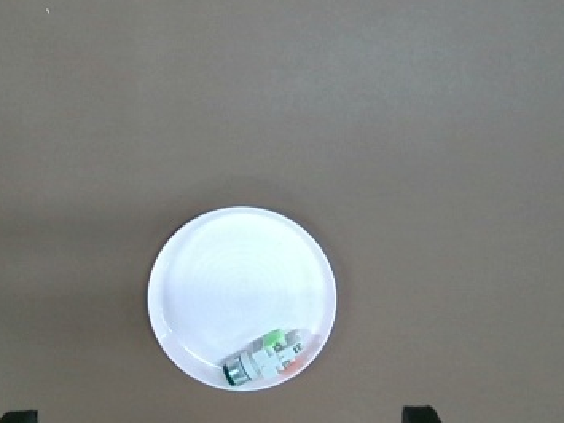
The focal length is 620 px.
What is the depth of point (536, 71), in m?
0.594
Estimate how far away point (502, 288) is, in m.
0.617
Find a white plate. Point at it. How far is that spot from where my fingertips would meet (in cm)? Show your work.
Where the fingertips would meet: pixel (221, 420), depth ~ 16.4 cm
White plate: pixel (242, 273), depth ~ 61.4 cm
Forward = object depth - fingertip depth = 61.4 - 16.4 = 45.0 cm
Right of the fingertips ~ -0.8 cm
Down from the fingertips ~ 1.8 cm
Distance = sqrt(forward**2 + right**2 + down**2) = sqrt(45.0**2 + (-0.8)**2 + 1.8**2) = 45.0 cm
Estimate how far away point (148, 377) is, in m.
0.628
